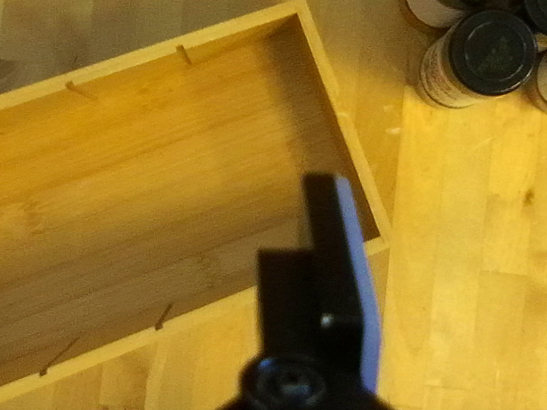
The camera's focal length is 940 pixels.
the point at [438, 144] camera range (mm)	580
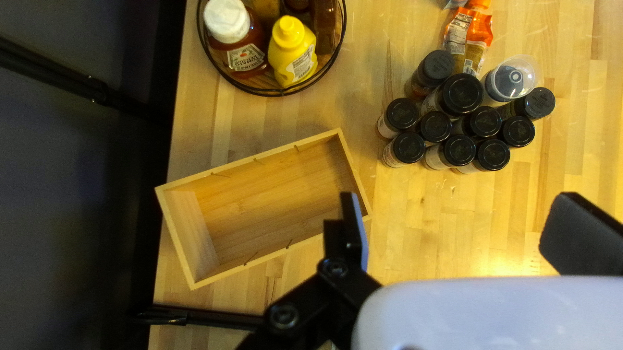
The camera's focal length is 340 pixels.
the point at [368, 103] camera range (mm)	581
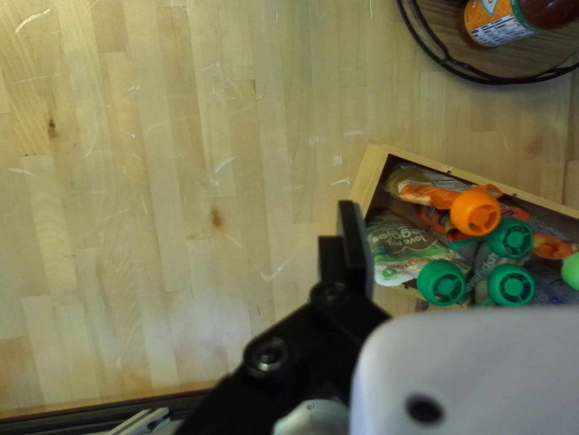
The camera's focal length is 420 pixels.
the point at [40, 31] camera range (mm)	385
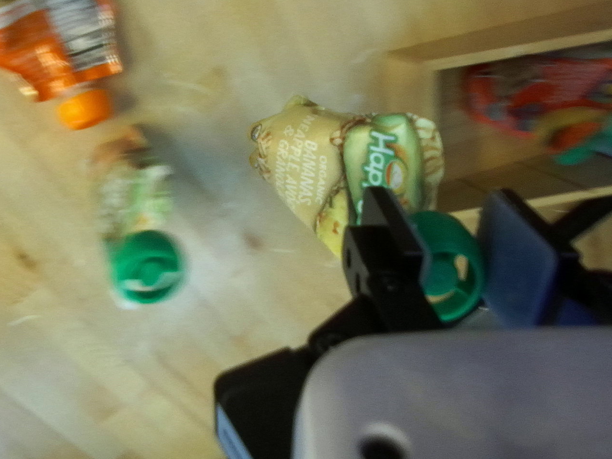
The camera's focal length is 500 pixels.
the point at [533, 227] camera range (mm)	146
